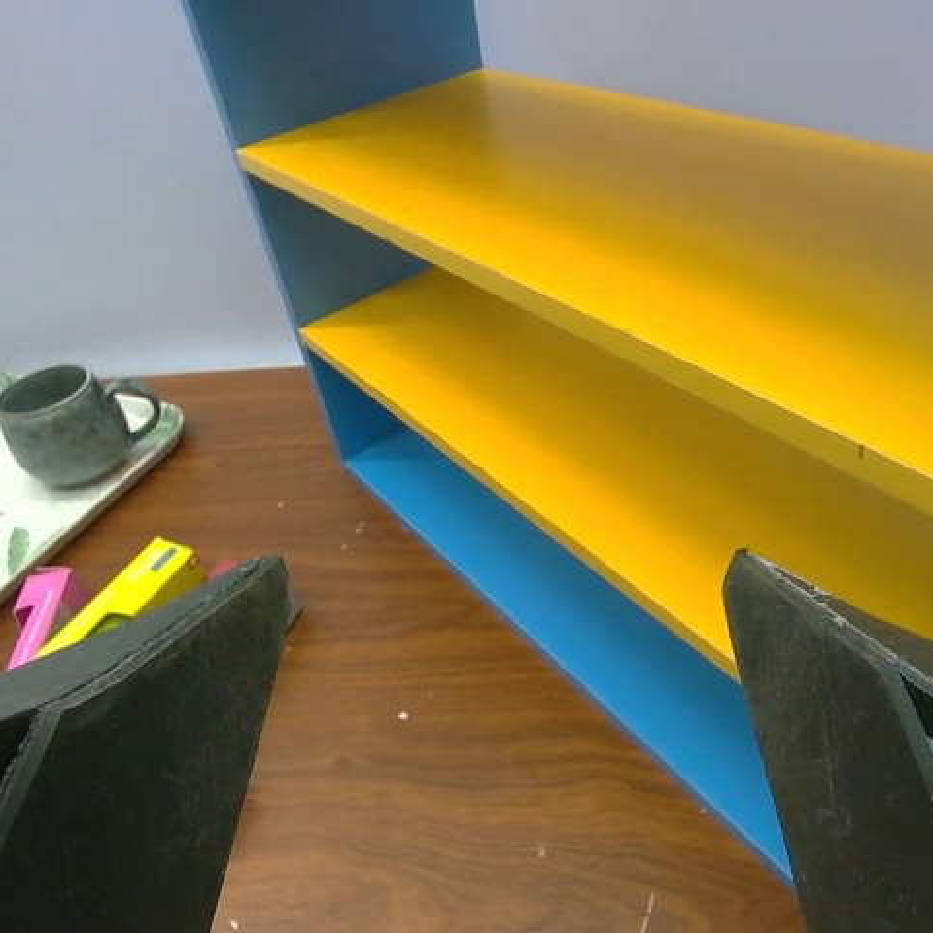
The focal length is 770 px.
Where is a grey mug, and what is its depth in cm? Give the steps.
Pixel: (61, 418)
Endpoints: (31, 374), (119, 462)
Apparent span = √((119 − 31)² + (462 − 374)²) = 124 px
Physical span ≈ 11.2 cm
Depth = focal length × physical span / apparent span = 770 × 11.2 / 124 = 69.5 cm
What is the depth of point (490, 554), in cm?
55.4
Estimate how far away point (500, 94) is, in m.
0.511
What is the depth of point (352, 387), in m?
0.628
